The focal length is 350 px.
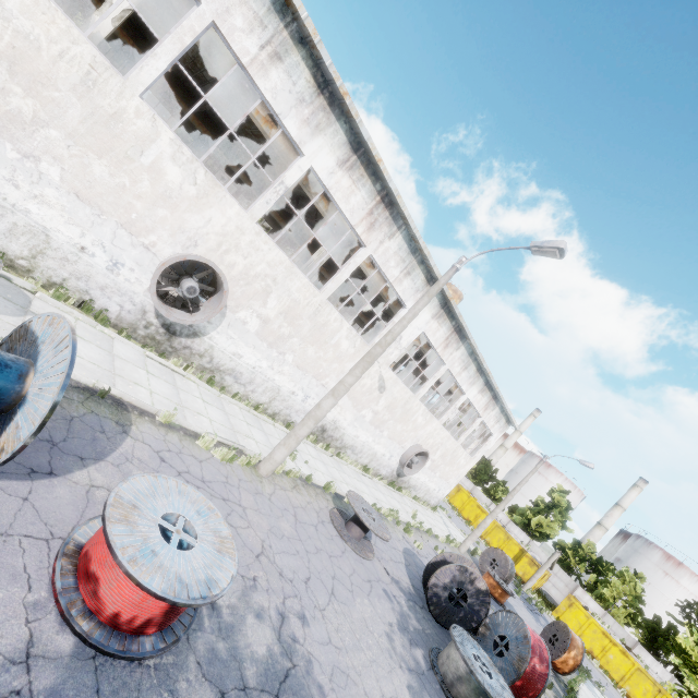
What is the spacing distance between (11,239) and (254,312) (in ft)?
21.5

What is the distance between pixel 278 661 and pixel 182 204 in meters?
10.8

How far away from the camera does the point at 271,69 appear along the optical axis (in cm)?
966

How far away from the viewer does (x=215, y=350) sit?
12.7 meters

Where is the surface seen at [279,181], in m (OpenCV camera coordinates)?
(-2.21, -5.35, 11.16)

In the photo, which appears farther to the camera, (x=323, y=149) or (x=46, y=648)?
(x=323, y=149)

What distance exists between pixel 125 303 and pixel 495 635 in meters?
15.6

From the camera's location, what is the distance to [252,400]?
14.0 meters

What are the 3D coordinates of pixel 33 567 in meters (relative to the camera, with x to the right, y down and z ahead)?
(-3.64, 2.52, 4.02)

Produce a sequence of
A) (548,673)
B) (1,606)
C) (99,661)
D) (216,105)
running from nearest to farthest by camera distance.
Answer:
(1,606) < (99,661) < (548,673) < (216,105)

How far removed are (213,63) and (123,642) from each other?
48.6ft

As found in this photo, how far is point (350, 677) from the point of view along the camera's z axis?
646 cm

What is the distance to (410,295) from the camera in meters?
16.5

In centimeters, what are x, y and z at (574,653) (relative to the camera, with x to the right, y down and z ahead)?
(1103, 1493, 1709)

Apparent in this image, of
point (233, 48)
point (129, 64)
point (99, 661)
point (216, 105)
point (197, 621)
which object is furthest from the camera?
point (129, 64)

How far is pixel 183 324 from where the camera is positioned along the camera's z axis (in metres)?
11.7

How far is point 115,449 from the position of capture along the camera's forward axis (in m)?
6.55

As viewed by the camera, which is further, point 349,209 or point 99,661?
point 349,209

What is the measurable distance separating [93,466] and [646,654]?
165 ft

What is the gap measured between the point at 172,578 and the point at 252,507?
450 cm

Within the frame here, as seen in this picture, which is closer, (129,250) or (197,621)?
(197,621)

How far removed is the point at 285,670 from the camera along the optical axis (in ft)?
18.1

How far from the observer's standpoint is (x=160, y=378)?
1036cm
